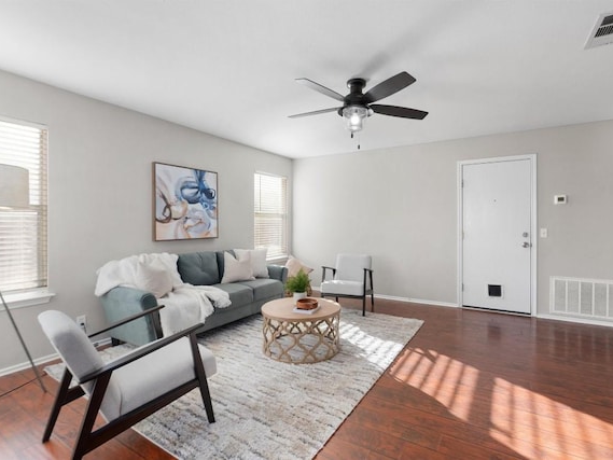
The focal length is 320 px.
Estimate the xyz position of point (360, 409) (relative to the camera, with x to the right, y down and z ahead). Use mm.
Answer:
(376, 1247, 2217)

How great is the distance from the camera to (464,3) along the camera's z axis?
1.83 meters

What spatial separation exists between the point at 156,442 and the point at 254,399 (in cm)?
67

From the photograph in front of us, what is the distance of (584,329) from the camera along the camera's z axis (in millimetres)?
3795

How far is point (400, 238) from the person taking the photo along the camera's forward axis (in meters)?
5.24

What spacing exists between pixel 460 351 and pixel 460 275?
184 cm

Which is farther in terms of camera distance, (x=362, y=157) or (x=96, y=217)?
(x=362, y=157)

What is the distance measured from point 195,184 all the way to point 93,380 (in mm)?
3092

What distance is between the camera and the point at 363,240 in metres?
5.58

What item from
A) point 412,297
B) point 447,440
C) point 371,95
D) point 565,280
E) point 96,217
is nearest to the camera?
point 447,440

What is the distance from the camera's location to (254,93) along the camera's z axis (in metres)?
3.17

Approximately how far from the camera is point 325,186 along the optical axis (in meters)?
5.94

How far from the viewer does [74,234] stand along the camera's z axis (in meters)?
3.24

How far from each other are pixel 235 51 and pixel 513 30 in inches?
75.8

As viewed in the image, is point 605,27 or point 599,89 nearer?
point 605,27

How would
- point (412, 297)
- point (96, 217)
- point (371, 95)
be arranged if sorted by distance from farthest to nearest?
point (412, 297), point (96, 217), point (371, 95)

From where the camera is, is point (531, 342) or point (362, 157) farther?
point (362, 157)

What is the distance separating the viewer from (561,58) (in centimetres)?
243

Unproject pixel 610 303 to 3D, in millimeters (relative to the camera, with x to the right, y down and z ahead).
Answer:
(3761, 906, 3857)

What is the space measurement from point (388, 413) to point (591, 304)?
3.55 meters

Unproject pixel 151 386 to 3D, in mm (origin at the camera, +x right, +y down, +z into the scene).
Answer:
(-870, 879, 1839)

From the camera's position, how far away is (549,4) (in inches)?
72.3

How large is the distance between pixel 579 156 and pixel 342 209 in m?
3.41
